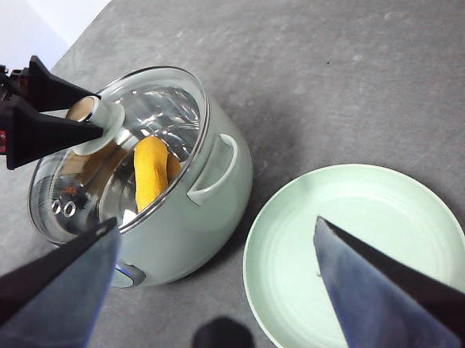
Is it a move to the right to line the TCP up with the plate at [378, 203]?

Yes

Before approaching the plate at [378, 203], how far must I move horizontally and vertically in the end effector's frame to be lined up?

Move the gripper 6.4 inches to the right and 4.1 inches down.

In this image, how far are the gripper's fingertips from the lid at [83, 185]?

Close to 15.5 inches.

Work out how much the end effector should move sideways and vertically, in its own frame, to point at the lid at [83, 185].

The sideways and vertical offset from the gripper's axis to the lid at [83, 185] is 7.1 inches to the left and 5.5 inches down.

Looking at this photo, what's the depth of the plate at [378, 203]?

That's 14.3 inches.

